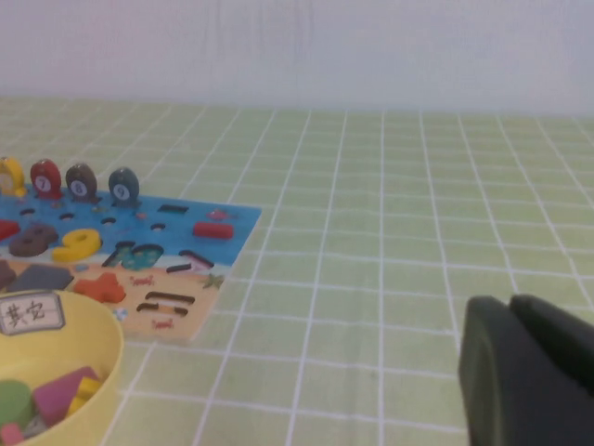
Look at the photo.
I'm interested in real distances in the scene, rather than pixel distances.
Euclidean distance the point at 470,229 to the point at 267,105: 39 centimetres
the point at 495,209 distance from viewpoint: 53 centimetres
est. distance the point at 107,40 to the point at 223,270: 48 centimetres
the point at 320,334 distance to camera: 38 centimetres
